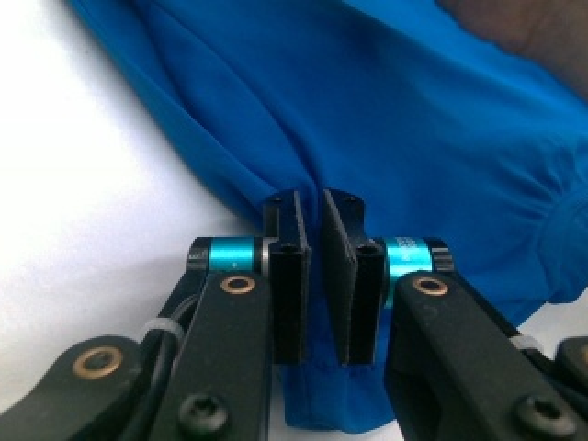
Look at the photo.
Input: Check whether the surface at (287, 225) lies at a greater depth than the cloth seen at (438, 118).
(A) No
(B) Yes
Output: A
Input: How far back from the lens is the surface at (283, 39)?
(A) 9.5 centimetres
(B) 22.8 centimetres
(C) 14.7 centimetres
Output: C
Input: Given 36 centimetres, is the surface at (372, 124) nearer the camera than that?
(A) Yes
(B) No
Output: A
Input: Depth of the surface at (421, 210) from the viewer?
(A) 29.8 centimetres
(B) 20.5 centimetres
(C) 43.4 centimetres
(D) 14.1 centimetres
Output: D
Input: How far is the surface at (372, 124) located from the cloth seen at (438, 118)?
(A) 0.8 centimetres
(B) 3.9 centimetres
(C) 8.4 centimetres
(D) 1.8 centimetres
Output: B
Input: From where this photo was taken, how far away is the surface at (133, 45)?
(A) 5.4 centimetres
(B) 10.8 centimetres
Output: B
